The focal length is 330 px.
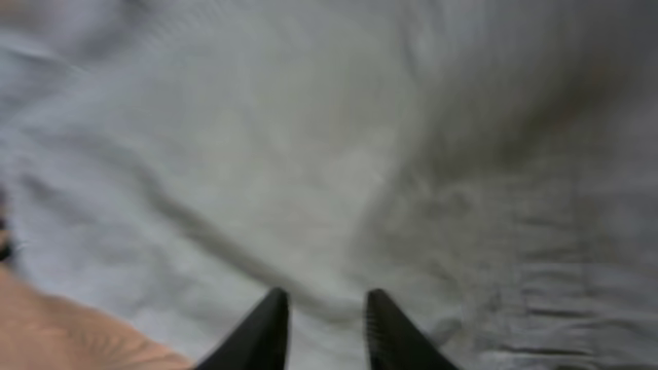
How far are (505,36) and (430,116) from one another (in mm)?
37

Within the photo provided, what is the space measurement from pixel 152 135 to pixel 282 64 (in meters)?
0.115

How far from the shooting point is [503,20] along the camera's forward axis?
114 mm

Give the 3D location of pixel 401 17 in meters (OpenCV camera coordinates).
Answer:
(0.029, -0.064, 0.128)

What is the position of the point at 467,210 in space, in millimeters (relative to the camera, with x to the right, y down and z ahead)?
(60, 11, 142)

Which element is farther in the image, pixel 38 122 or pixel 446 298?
pixel 38 122

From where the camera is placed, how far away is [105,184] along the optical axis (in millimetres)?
266

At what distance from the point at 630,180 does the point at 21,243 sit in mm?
492

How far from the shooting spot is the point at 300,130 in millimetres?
166

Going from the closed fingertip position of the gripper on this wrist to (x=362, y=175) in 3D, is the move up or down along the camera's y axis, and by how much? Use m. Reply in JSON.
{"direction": "up", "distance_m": 0.039}

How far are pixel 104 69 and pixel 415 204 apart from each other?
21.7 cm

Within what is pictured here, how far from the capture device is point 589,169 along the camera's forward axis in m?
0.117

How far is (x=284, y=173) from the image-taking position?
7.06 inches

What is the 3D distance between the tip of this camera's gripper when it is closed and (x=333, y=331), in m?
0.122

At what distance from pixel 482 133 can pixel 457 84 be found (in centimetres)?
2.1

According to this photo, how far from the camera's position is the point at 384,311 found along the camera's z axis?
7.6cm

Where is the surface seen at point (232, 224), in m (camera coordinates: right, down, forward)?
(-0.059, 0.026, 0.212)

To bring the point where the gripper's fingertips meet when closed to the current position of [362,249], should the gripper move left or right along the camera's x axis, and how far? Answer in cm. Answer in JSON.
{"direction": "right", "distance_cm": 1.9}

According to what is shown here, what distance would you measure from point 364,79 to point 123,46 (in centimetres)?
15.9

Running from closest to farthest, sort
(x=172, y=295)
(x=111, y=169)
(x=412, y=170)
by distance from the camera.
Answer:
(x=412, y=170) → (x=111, y=169) → (x=172, y=295)

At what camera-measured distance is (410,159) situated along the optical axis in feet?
0.478

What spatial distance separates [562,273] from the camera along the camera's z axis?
0.133 m

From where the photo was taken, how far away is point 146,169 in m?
0.234

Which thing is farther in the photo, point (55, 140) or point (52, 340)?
point (52, 340)

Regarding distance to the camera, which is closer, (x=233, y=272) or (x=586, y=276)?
(x=586, y=276)

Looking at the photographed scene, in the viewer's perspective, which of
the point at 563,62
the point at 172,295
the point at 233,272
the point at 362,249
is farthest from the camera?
the point at 172,295

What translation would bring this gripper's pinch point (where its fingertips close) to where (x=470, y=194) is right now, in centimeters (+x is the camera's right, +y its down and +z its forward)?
(6.0, -3.0, 4.4)
